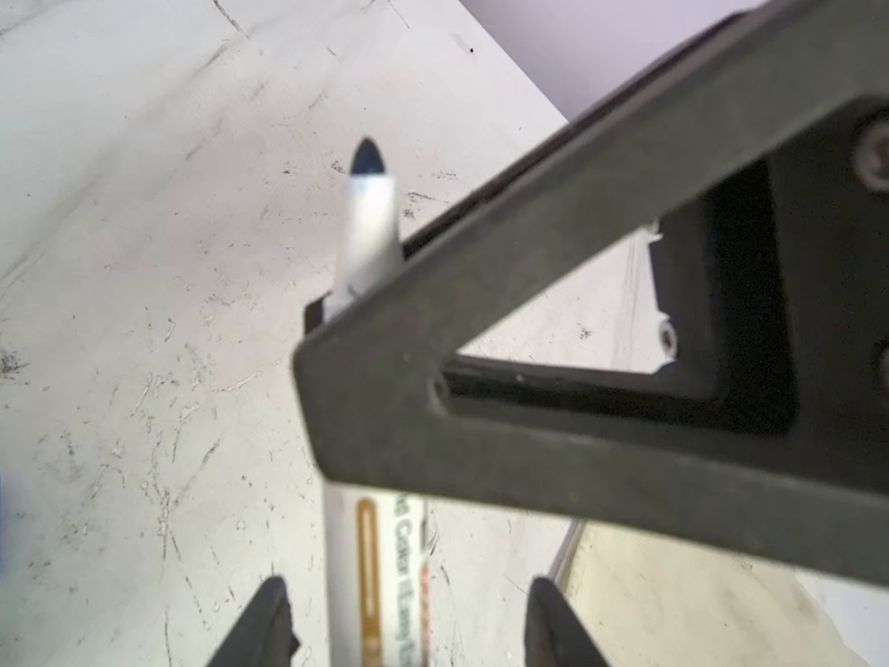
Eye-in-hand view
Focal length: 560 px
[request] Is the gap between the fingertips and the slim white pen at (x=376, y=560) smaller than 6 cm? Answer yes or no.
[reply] yes
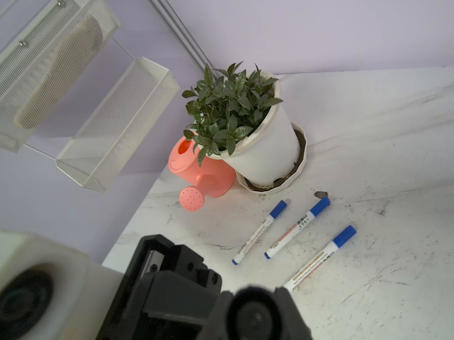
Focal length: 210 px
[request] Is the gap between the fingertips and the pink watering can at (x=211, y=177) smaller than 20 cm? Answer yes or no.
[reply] no
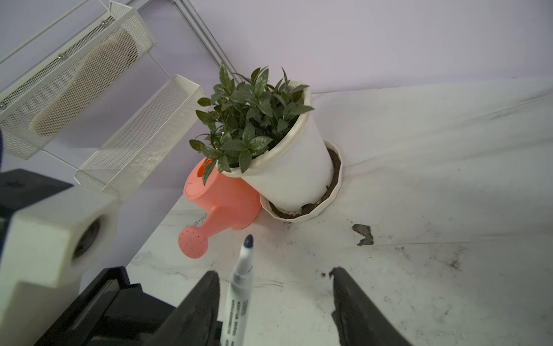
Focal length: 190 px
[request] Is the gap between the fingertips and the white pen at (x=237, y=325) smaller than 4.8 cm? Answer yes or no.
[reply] yes
